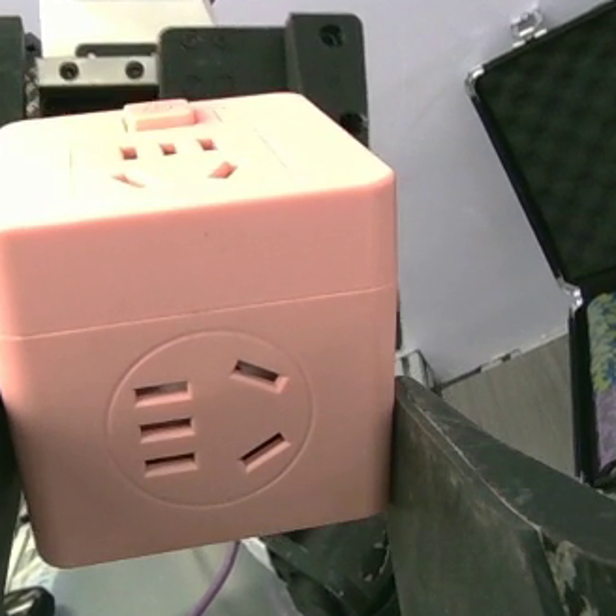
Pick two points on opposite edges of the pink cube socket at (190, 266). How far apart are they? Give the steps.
Real size ≈ 7.5 cm
Edges: (166, 102), (231, 537)
Size in the image = √((231 − 166)² + (537 − 102)²) = 440 px
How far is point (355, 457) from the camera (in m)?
0.131
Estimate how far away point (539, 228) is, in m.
0.673
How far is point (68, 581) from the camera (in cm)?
89.1
